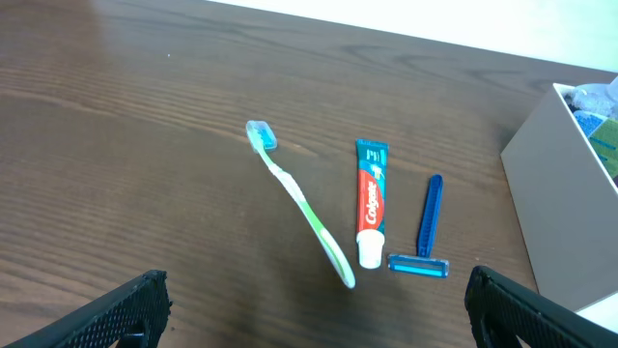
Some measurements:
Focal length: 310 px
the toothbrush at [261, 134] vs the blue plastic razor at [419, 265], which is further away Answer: The toothbrush.
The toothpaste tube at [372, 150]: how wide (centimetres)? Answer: Roughly 2.1 centimetres.
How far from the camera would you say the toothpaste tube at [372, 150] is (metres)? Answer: Roughly 0.318 metres.
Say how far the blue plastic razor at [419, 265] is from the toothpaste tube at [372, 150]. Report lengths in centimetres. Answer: Roughly 12.3 centimetres.
